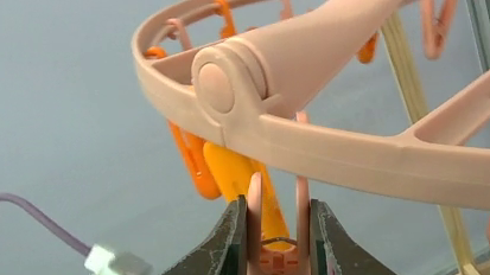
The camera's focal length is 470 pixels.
jaw tip to the pink clip at (x=279, y=272) distance (centimeters):
2.0
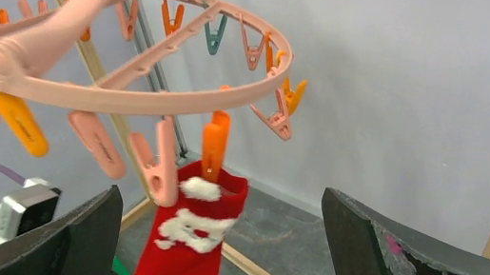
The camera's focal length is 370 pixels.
jaw tip to the orange plastic clip at (x=215, y=144) distance (centimeters):
12.9
